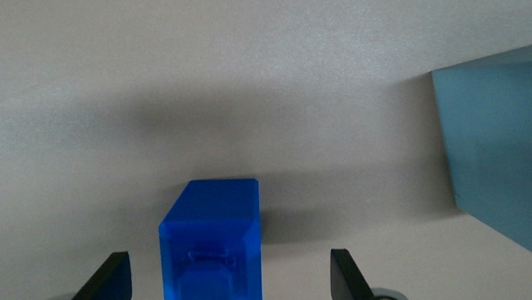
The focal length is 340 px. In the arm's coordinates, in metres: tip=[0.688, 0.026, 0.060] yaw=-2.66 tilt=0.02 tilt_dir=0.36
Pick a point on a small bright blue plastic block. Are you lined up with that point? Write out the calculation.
Small bright blue plastic block: at (211, 228)
Spot straight below the gripper: (233, 248)
Offset right in the image: about -0.011 m
Offset up in the image: about 0.010 m
Image right, in the arm's axes = (cos(yaw), sin(yaw)) = (cos(-2.66), sin(-2.66)) = (-0.886, -0.463)
Image up, in the arm's axes = (-sin(yaw), cos(yaw)) = (0.463, -0.886)
Move = offset right * image right + offset up * image up = -0.011 * (-0.886, -0.463) + 0.010 * (0.463, -0.886) = (0.014, -0.004) m
Goal = tip + move = (0.688, 0.026) + (0.014, -0.004) = (0.702, 0.022) m
Distance to move = sqrt(0.014^2 + (-0.004)^2) = 0.015 m
Lined up (within 0.02 m)? 0.015 < 0.02, so yes
